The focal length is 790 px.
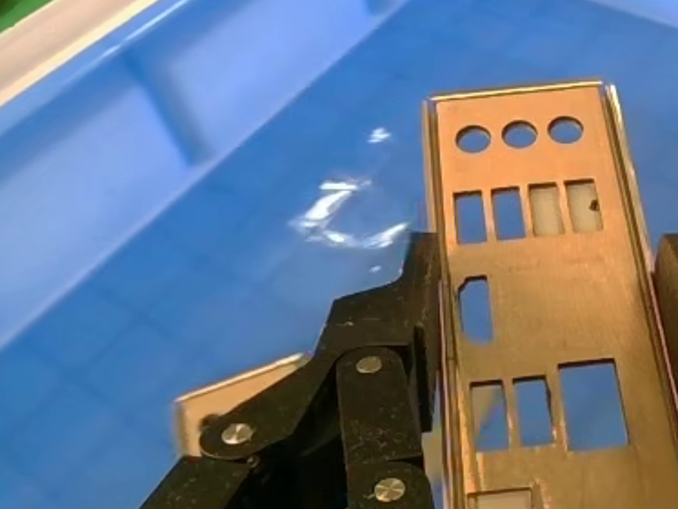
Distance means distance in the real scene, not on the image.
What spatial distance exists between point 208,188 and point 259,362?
0.102 meters

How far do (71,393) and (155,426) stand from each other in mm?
40

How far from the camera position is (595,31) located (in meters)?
0.382

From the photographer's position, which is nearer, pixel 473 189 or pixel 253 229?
pixel 473 189

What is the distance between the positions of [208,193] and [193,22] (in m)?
0.077

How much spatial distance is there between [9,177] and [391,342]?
9.19 inches

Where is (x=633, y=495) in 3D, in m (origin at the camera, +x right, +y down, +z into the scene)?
(0.053, 0.044, 0.136)

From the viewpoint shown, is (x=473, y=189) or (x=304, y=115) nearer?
(x=473, y=189)

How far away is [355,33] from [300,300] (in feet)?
0.535

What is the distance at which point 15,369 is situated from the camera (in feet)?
1.113

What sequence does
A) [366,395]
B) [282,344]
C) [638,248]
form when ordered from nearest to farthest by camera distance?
[366,395] < [638,248] < [282,344]

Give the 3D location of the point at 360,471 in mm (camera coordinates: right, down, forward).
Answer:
(3, 27, 99)

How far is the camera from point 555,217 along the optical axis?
0.571ft

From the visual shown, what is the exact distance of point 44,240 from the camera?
34.2cm

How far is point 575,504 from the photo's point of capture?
13.8 centimetres

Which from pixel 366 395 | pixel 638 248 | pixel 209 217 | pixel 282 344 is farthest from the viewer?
pixel 209 217

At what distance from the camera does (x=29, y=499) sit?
30.1 centimetres

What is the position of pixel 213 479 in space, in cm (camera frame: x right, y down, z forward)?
(-1.5, 2.8, 10.4)

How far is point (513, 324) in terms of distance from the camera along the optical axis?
16.0 cm

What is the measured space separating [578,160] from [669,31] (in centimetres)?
23.6

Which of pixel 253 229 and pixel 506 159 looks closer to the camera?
pixel 506 159

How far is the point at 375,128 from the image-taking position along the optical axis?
0.381 m

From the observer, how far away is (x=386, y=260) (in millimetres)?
332
